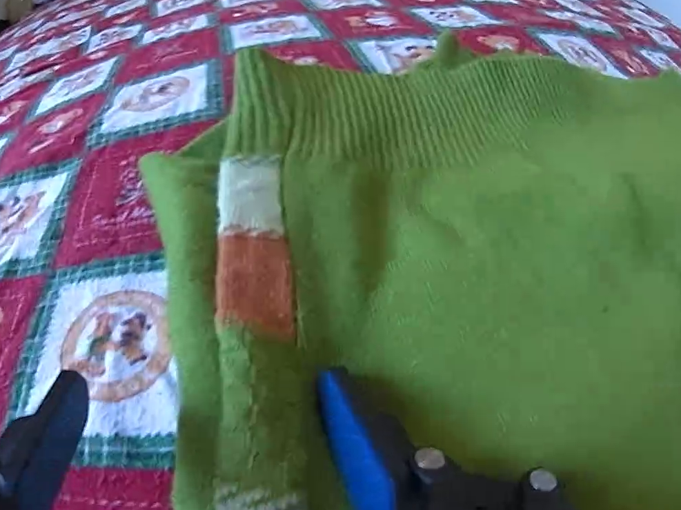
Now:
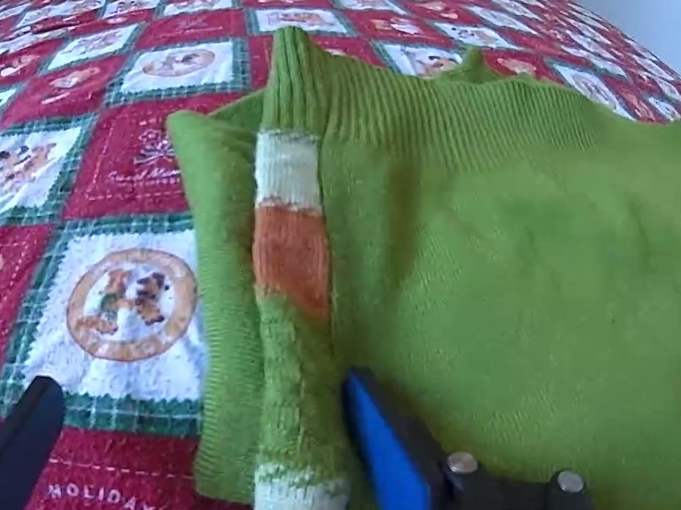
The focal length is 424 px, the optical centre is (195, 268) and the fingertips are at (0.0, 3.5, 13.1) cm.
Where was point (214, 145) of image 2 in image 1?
[179, 185]
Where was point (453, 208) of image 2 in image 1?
[426, 208]
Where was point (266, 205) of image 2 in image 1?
[227, 234]
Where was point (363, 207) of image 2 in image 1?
[328, 221]
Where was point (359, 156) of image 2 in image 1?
[323, 169]
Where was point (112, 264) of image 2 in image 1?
[98, 309]
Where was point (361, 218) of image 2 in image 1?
[326, 233]
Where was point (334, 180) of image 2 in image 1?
[297, 198]
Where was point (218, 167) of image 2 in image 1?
[183, 206]
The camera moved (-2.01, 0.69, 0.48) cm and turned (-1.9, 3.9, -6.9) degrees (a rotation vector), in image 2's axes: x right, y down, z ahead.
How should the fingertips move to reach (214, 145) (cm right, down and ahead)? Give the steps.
Same point in image 1: (179, 185)
Lens distortion: small
Corrected for the turn = (179, 185) rotated by (1.9, -3.9, 6.9) degrees = (161, 167)
Disparity in x = 161 - 214 = -53 px
Pixels from centre = 161 - 195 = -34 px
Depth = (focal length * move right - pixels from centre * move ahead) / disparity = (424 * (-2.01) - (-34) * 0.48) / (-53) = (-852.24 - (-16.32)) / (-53) = -835.92 / (-53) = 15.8 cm
Right of the camera = (x - centre x) * depth / focal length = (214 - 195) * 15.8 / 424 = 0.7 cm
Down from the camera = (y - centre y) * depth / focal length = (145 - 268) * 15.8 / 424 = -4.6 cm
From the fingertips = (right, down, depth) - fingertips = (0.7, -4.6, 15.8) - (0.0, 3.5, 13.1) = (0.7, -8.1, 2.7) cm
Between the fingers? no
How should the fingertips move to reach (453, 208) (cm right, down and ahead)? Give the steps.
Same point in image 1: (426, 208)
Lens distortion: too large to triangulate
Depth ≈ 14.0 cm
Right of the camera ≈ 9.9 cm
Down from the camera ≈ -2.3 cm
From the fingertips = (right, down, depth) - fingertips = (9.9, -2.3, 14.0) - (0.0, 3.5, 13.1) = (9.9, -5.8, 0.9) cm
Between the fingers? no
